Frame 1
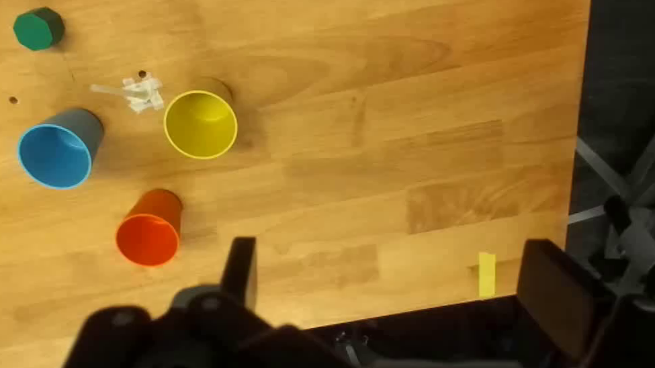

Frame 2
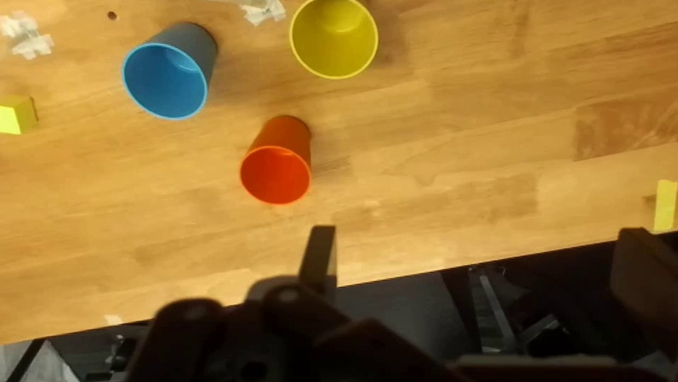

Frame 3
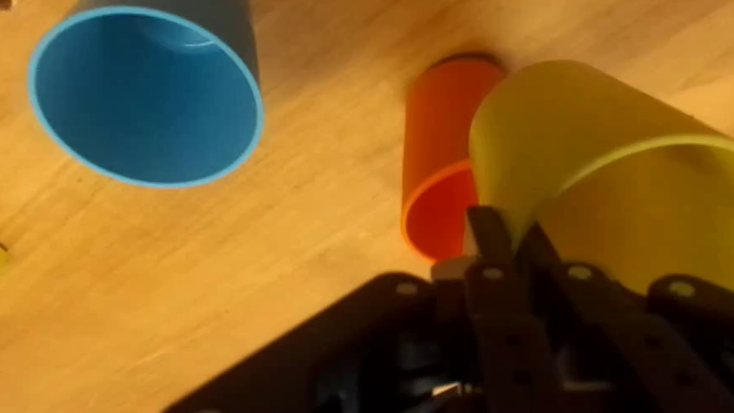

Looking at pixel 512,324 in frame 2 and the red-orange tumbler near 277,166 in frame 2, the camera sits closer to the red-orange tumbler near 277,166 in frame 2.
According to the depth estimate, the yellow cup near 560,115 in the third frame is 16.6 cm from the camera.
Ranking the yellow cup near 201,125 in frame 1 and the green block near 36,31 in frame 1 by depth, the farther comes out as the yellow cup.
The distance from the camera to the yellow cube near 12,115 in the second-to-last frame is 59.5 cm.
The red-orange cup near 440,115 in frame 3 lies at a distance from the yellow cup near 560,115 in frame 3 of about 9.5 cm.
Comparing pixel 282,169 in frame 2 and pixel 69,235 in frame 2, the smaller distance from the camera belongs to pixel 282,169 in frame 2.
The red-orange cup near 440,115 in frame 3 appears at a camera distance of 25.8 cm.
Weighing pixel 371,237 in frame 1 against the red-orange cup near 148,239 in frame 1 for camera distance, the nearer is the red-orange cup near 148,239 in frame 1.
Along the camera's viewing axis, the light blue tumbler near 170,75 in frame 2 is 55.8 cm out.
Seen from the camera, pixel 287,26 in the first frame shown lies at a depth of 56.0 cm.
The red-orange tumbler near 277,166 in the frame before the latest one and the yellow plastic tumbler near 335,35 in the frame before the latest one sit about 16.1 cm from each other.
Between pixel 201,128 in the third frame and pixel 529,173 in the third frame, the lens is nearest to pixel 529,173 in the third frame.
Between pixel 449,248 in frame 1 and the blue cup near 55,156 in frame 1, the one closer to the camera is the blue cup near 55,156 in frame 1.
